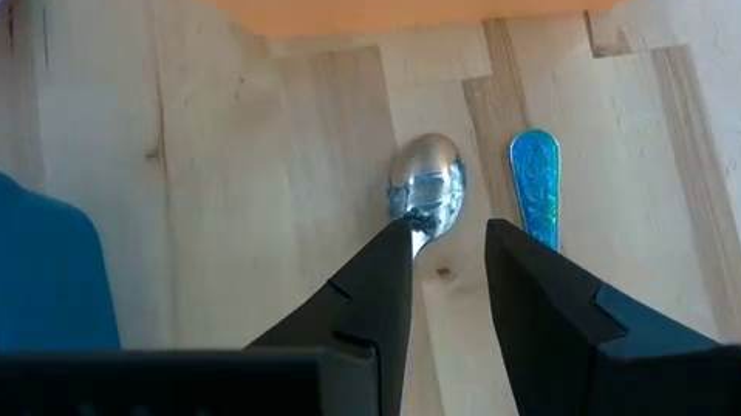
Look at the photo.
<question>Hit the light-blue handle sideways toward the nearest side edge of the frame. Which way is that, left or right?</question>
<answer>right</answer>
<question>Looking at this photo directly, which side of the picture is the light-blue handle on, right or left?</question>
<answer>right</answer>
